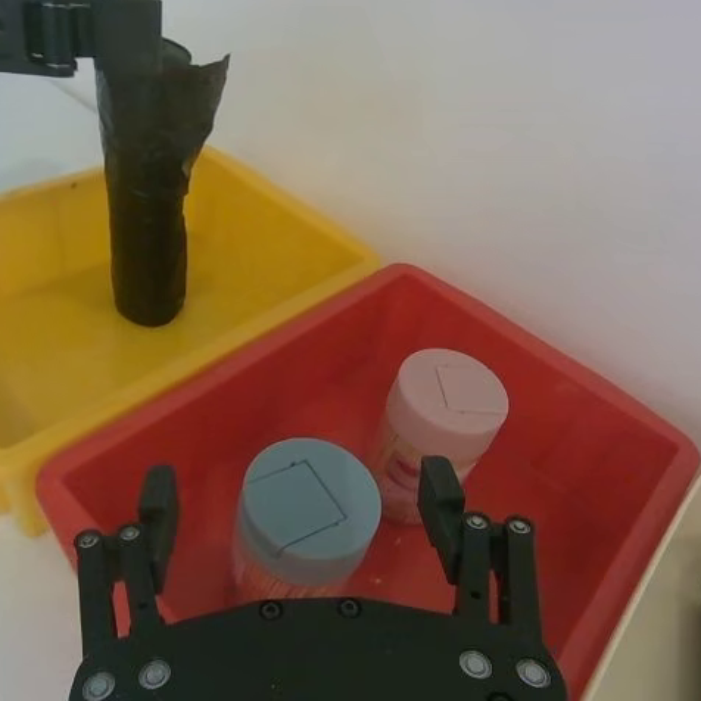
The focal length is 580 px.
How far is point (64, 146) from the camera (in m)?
0.533
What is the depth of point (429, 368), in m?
0.262
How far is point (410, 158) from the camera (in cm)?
37.2
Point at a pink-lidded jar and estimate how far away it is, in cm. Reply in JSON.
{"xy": [445, 405], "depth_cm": 24.8}
